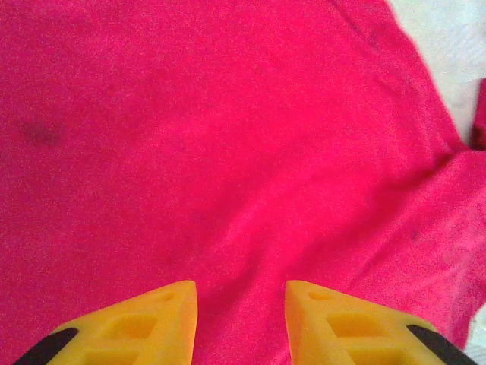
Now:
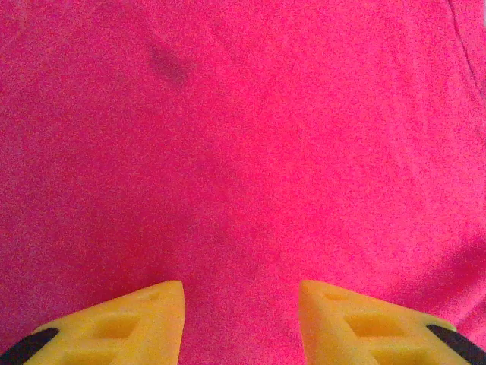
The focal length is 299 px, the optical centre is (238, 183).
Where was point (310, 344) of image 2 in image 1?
on the gripper
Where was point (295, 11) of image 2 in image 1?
out of view
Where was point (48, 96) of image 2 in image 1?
out of view
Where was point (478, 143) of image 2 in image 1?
out of view
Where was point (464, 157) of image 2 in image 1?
out of view
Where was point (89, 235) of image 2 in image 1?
out of view
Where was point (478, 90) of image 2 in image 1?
out of view
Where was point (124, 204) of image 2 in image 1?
out of view
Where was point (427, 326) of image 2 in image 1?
on the gripper
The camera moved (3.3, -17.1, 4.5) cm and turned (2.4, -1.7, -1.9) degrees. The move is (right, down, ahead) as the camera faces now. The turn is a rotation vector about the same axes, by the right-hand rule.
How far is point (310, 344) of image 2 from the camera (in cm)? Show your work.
In image 1: it moves with the camera, so can't triangulate
Depth: about 8.1 cm
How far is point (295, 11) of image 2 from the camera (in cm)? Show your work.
In image 1: out of view, so can't triangulate
Depth: about 10.9 cm
